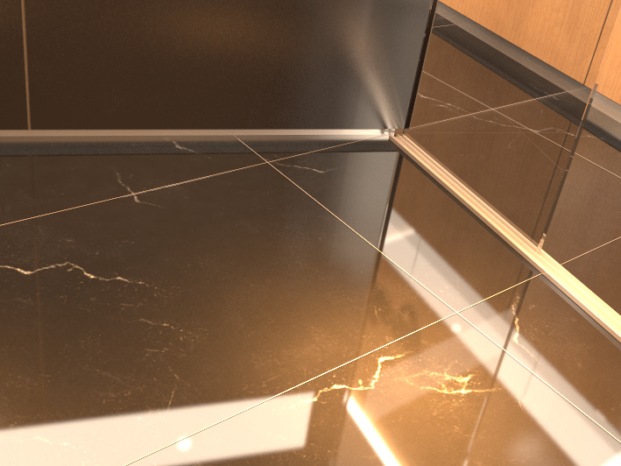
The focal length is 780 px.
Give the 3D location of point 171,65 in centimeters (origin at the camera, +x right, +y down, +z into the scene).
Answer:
(-50, -61, 280)

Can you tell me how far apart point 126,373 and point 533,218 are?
56.7 inches

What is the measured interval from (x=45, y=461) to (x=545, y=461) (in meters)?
1.15

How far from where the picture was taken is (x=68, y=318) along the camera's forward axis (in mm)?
2087

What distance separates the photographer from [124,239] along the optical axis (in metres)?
2.41

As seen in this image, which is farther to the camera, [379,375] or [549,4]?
[549,4]

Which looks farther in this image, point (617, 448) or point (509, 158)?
point (509, 158)

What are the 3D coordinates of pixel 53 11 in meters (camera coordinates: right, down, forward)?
(-0.85, -0.74, 2.58)

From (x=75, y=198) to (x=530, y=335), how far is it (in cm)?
150

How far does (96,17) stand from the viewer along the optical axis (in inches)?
104

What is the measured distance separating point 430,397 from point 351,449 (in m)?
0.29

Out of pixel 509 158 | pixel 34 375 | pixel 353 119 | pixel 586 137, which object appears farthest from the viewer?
pixel 586 137

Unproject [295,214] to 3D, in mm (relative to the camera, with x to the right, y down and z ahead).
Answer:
(-51, -65, 2667)

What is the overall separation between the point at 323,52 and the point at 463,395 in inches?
58.0

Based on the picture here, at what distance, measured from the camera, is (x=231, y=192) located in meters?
2.73

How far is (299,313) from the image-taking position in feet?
7.32

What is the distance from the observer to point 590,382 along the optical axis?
2.15 meters

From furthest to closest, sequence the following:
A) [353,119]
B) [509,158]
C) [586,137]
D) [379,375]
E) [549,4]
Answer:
[586,137] → [353,119] → [509,158] → [549,4] → [379,375]

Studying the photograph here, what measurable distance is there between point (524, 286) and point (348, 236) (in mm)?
595

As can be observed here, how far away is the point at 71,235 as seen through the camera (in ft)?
7.86

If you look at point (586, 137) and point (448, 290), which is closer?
point (448, 290)

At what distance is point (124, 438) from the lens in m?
1.79

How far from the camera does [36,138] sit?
2.86 meters
